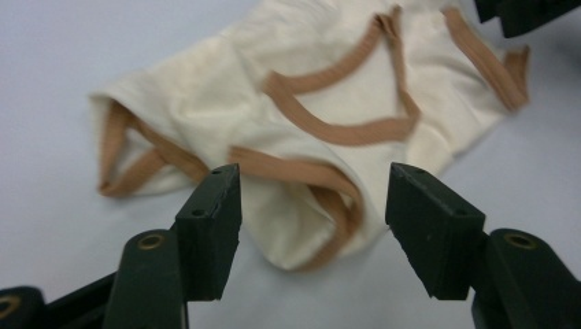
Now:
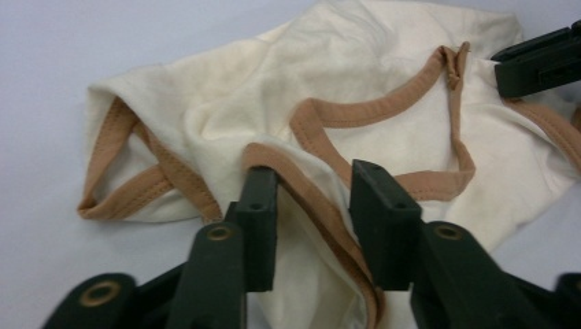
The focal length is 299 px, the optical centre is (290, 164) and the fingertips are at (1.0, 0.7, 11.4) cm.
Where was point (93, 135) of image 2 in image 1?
[98, 133]
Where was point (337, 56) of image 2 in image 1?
[284, 38]
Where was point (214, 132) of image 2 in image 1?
[195, 115]
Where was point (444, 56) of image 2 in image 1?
[380, 22]
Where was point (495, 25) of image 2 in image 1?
out of view
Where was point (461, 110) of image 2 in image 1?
[405, 63]
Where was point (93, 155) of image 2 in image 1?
[102, 149]
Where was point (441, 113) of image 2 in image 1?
[387, 69]
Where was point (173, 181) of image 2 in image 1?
[167, 158]
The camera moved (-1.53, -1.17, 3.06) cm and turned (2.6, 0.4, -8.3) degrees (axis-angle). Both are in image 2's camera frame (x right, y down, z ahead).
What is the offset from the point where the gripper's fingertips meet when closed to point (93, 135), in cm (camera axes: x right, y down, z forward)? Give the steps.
Match in image 1: (98, 133)
Lens distortion: small
With the camera's turn undone = (98, 133) rotated by (-2.6, -0.4, 8.3) degrees = (102, 119)
Shift in y = 119 - 135 = -16 px
Pixels from centre = 119 - 164 = -45 px
Depth = (focal length × move down - pixels from centre × move ahead) / shift = (299 × (-1.17) - (-45) × 3.06) / (-16) = (-349.83 - (-137.7)) / (-16) = -212.13 / (-16) = 13.3 cm
Right of the camera = (x - centre x) × depth / focal length = (93 - 290) × 13.3 / 299 = -8.8 cm
Down from the camera = (y - centre y) × depth / focal length = (135 - 164) × 13.3 / 299 = -1.3 cm
Offset = (right, down, depth) - fingertips = (-8.8, -1.3, 13.3) - (1.0, 0.7, 11.4) = (-9.8, -2.0, 1.9) cm
Would the fingertips close on that exact spot? no
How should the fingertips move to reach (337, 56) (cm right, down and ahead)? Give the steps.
Match in image 1: (284, 38)
Lens distortion: small
With the camera's turn undone = (284, 38) rotated by (-2.6, -0.4, 8.3) degrees = (299, 54)
Shift in x = 299 - 337 = -38 px
Pixels from centre = 299 - 290 = 9 px
Depth = (focal length × move right - pixels from centre × move ahead) / shift = (299 × (-1.53) - 9 × 3.06) / (-38) = (-457.47 - 27.54) / (-38) = -485.01 / (-38) = 12.8 cm
Right of the camera = (x - centre x) × depth / focal length = (337 - 290) × 12.8 / 299 = 2.0 cm
Down from the camera = (y - centre y) × depth / focal length = (56 - 164) × 12.8 / 299 = -4.6 cm
Offset = (right, down, depth) - fingertips = (2.0, -4.6, 12.8) - (1.0, 0.7, 11.4) = (1.0, -5.3, 1.4) cm
Would the fingertips close on that exact spot? no
